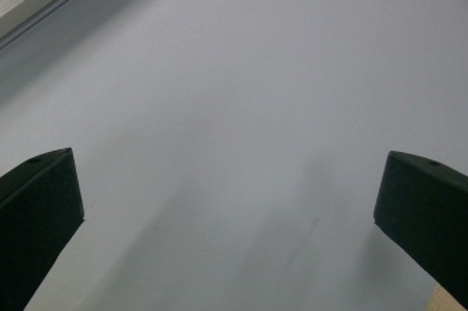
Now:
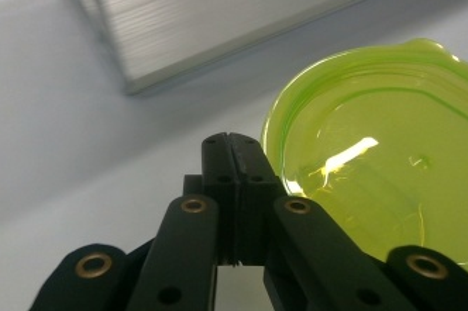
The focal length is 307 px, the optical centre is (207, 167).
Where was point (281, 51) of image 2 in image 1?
[75, 13]
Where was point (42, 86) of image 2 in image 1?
out of view
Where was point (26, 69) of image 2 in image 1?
out of view
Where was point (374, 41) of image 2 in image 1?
out of view
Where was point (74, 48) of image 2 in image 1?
out of view
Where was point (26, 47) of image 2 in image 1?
out of view
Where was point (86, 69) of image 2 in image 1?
out of view
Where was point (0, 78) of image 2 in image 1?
out of view
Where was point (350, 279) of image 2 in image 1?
on the gripper
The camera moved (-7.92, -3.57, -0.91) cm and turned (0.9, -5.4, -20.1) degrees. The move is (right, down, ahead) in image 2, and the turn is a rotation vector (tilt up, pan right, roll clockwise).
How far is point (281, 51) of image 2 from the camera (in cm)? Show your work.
In image 1: (75, 13)
Lens distortion: small
Without the rotation = (75, 13) rotated by (-0.9, 5.4, 20.1) degrees = (166, -7)
Disparity in x = 166 − 281 = -115 px
Pixels from centre = 166 − 207 = -41 px
Depth = (focal length × move right − pixels from centre × move ahead) ÷ disparity = (307 × (-7.92) − (-41) × (-0.91)) ÷ (-115) = (-2431.44 − 37.31) ÷ (-115) = -2468.75 ÷ (-115) = 21.5 cm
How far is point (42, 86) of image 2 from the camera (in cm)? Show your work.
In image 1: out of view, so can't triangulate
Depth ≈ 20.0 cm
